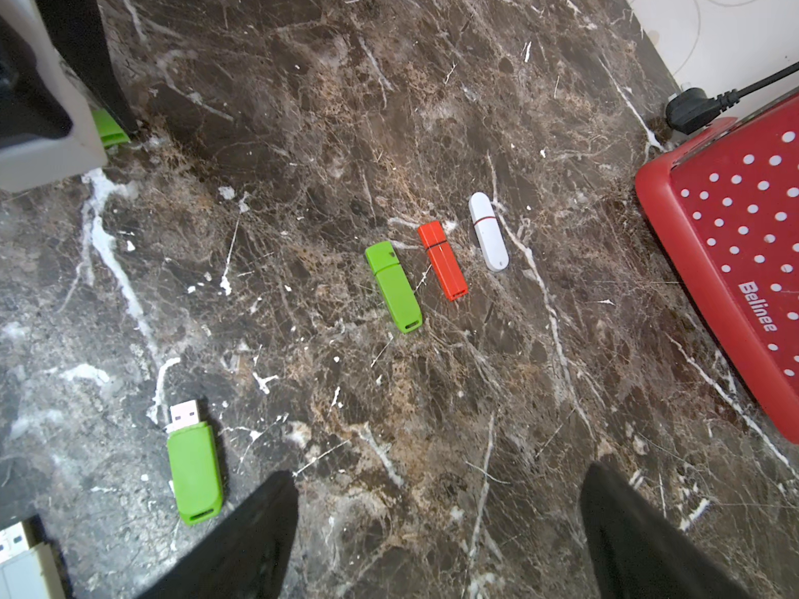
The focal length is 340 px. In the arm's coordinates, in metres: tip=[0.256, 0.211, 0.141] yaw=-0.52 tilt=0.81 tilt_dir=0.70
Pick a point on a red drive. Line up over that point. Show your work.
Red drive: at (431, 231)
Going straight down, the gripper lands at: (371, 437)
Error right in the picture ≈ 0.033 m
Error up in the picture ≈ 0.130 m
Picture right, in the arm's axes = (cos(yaw), sin(yaw)) = (cos(-0.52), sin(-0.52)) = (0.868, -0.497)
Picture up, in the arm's axes = (-sin(yaw), cos(yaw)) = (0.497, 0.868)
Move = error right × picture right + error up × picture up = 0.033 × (0.868, -0.497) + 0.130 × (0.497, 0.868) = (0.093, 0.096) m
Target = tip + move = (0.256, 0.211) + (0.093, 0.096) = (0.349, 0.307) m
Length of the move = √(0.093² + 0.096²) = 0.134 m
Lined up before the move (within 0.02 m)? 0.134 ≥ 0.02, so no
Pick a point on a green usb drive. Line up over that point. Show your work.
Green usb drive: at (390, 275)
Going straight down, the gripper lands at: (371, 437)
Error right in the picture ≈ 0.005 m
Error up in the picture ≈ 0.095 m
Picture right, in the arm's axes = (cos(yaw), sin(yaw)) = (cos(-0.52), sin(-0.52)) = (0.868, -0.497)
Picture up, in the arm's axes = (-sin(yaw), cos(yaw)) = (0.497, 0.868)
Move = error right × picture right + error up × picture up = 0.005 × (0.868, -0.497) + 0.095 × (0.497, 0.868) = (0.052, 0.080) m
Target = tip + move = (0.256, 0.211) + (0.052, 0.080) = (0.308, 0.291) m
Length of the move = √(0.052² + 0.080²) = 0.095 m
Lined up before the move (within 0.02 m)? 0.095 ≥ 0.02, so no
